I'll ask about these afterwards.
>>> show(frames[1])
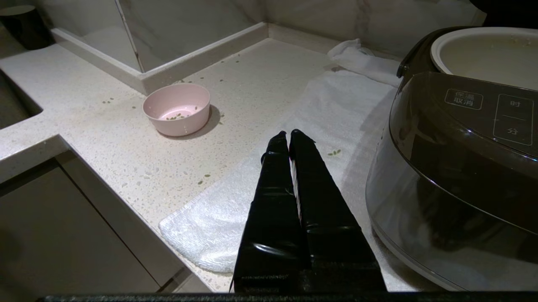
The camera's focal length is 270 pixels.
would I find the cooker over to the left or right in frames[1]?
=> right
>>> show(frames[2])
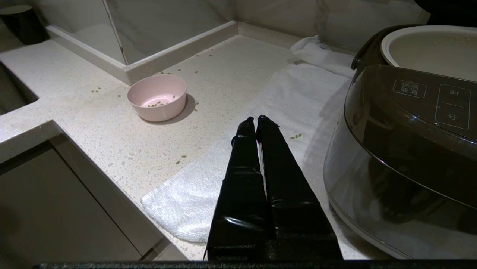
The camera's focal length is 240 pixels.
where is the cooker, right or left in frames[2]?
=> right
